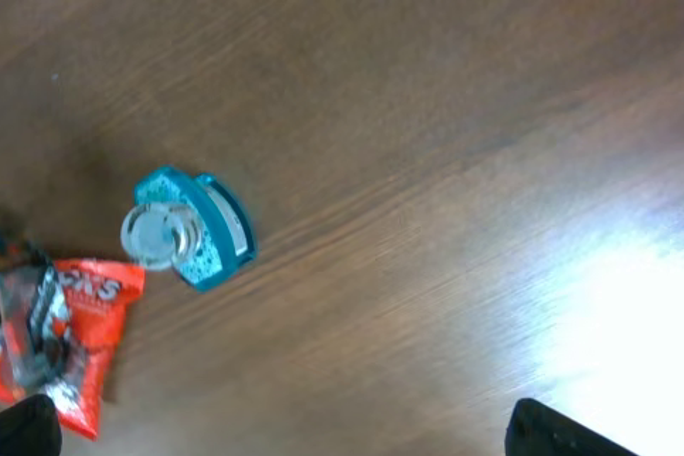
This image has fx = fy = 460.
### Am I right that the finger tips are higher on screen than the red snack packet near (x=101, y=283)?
No.

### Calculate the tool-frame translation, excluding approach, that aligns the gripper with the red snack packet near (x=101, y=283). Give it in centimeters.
Aligning the claw with the red snack packet near (x=101, y=283) in the end effector's frame takes 15.0 centimeters to the left and 10.9 centimeters down.

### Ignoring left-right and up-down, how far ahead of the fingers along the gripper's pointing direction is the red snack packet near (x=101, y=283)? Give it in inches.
The approach-axis offset between the TCP and the red snack packet near (x=101, y=283) is 10.3 inches.

